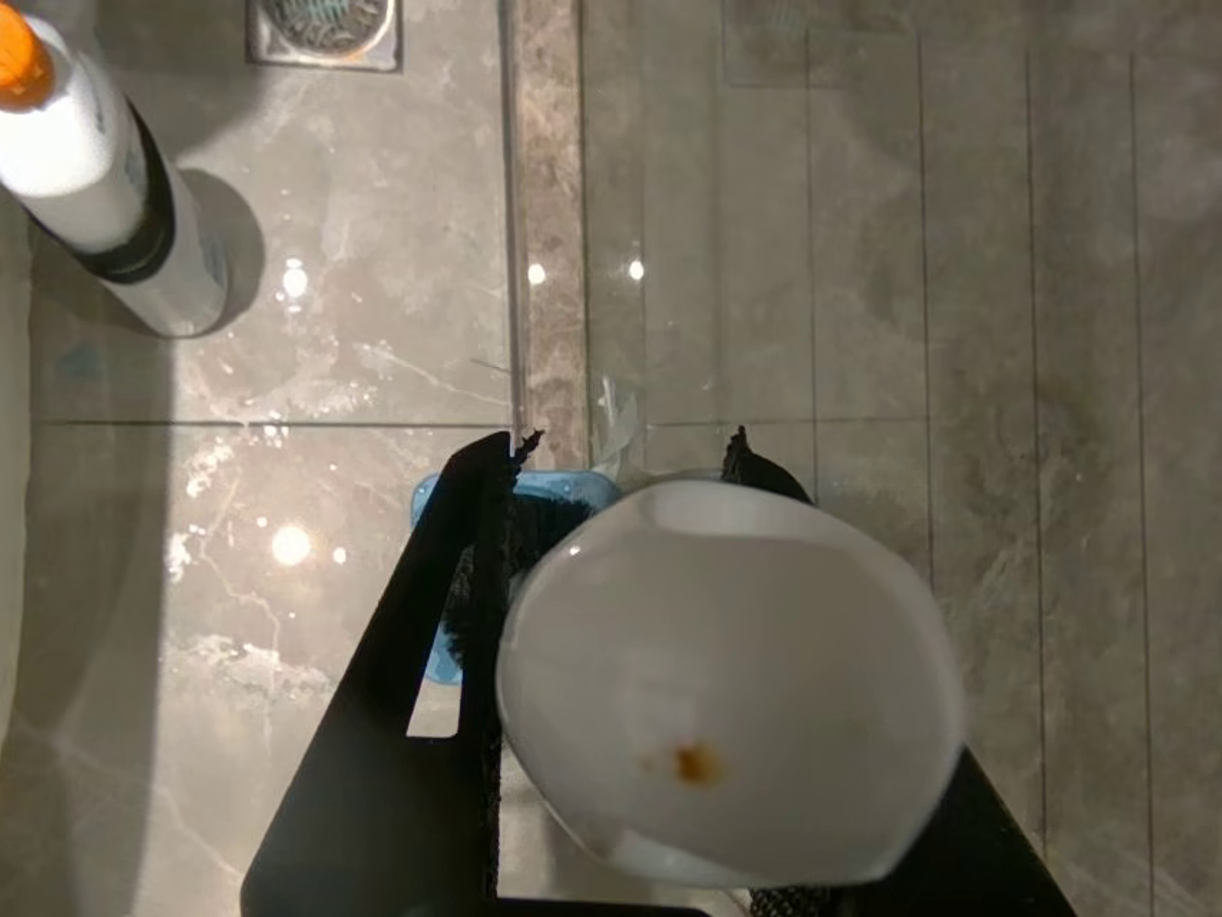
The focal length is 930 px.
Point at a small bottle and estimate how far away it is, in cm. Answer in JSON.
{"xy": [75, 159], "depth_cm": 36.5}
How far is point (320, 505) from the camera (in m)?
0.597
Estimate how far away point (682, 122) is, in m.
0.616
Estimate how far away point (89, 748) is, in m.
0.575
